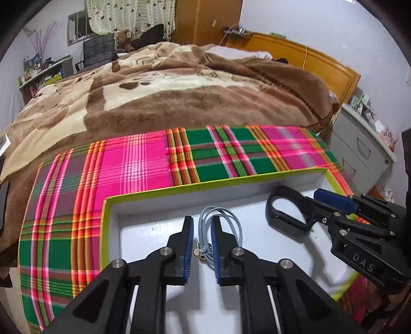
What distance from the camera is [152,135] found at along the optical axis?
0.746 feet

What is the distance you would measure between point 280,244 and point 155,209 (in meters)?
0.13

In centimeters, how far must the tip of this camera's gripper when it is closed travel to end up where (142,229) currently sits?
6.0

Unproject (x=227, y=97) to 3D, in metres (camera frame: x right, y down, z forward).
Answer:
(0.079, -0.278, 0.481)

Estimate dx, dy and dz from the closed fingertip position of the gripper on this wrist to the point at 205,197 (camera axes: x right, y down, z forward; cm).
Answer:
(0.2, -1.8, 1.9)

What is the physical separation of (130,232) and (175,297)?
7.4 centimetres

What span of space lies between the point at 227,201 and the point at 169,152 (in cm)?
10.3

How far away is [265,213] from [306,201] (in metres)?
0.05

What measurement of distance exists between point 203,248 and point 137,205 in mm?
70

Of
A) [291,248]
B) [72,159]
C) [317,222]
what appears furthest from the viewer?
[72,159]

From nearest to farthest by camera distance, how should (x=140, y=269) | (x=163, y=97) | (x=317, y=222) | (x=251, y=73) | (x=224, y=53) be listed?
(x=140, y=269) → (x=317, y=222) → (x=163, y=97) → (x=251, y=73) → (x=224, y=53)

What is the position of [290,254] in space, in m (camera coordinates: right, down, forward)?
(0.091, 0.079, 0.134)

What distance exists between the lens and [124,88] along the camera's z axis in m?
0.46

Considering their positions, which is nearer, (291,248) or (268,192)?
(291,248)

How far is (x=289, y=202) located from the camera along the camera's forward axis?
0.17 m

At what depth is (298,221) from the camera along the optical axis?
0.453 feet

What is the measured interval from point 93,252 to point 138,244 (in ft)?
0.17

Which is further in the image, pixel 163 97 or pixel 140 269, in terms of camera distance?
pixel 163 97

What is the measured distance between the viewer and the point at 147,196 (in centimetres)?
13.1

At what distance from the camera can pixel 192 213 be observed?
15.4cm

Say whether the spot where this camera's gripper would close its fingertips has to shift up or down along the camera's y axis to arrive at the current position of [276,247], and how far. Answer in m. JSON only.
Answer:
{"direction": "down", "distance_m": 0.035}

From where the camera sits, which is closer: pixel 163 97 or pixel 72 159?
pixel 72 159

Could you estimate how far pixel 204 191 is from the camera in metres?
0.14

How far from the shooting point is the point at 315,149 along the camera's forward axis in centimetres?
26.7

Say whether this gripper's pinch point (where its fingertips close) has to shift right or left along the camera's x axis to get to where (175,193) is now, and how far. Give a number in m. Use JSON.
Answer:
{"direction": "left", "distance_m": 0.024}

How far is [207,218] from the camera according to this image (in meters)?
0.15

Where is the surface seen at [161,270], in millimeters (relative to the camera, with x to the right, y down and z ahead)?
(-20, 42, 62)
